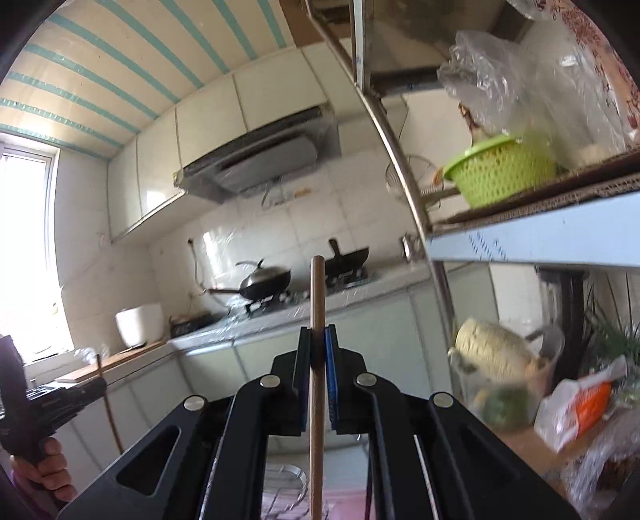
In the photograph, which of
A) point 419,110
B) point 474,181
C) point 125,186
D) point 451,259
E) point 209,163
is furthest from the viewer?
point 125,186

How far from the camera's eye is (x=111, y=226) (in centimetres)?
129.7

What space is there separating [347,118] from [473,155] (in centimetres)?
101.6

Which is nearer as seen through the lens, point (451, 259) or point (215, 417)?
point (215, 417)

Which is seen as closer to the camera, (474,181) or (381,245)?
(474,181)

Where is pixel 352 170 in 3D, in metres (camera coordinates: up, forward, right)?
(0.641, 1.452, 0.210)

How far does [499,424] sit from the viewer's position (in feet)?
0.940

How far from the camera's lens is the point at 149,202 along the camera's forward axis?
123.2cm

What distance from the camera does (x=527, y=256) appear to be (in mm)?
155

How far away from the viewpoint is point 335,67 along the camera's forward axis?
102.7 centimetres

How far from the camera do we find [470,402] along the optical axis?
394mm

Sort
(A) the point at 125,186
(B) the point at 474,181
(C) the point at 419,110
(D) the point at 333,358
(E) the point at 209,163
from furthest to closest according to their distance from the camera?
(A) the point at 125,186, (E) the point at 209,163, (C) the point at 419,110, (B) the point at 474,181, (D) the point at 333,358

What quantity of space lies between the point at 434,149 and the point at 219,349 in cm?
137.2

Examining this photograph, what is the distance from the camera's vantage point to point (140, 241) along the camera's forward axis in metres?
1.523

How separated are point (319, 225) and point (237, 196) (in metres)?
0.605

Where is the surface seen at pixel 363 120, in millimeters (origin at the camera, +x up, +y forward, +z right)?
(765, 1065, 223)

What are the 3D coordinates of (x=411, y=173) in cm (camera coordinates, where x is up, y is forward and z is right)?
(19.9, 44.7, 18.7)

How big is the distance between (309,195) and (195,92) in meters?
1.089

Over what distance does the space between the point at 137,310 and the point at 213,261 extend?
660 millimetres

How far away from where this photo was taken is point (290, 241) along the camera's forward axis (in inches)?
60.29

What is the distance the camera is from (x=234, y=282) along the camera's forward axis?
1591mm

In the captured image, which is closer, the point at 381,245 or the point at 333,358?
the point at 333,358

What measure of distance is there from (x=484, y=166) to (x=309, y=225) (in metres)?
1.310
